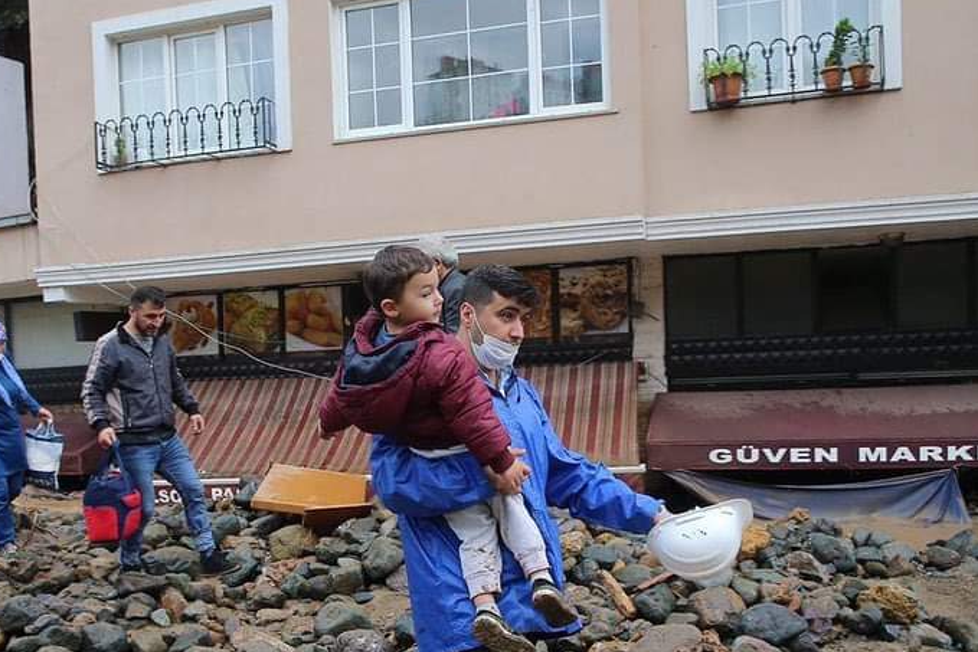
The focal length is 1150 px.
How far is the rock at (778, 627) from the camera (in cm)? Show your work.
Edges: (744, 612), (803, 634)
Real size ~ 31.9 cm
Apparent size = sqrt((803 - 744)**2 + (634 - 612)**2) = 63 px
Distance = focal length * real size / apparent size = 1150 * 31.9 / 63 = 582.3 cm
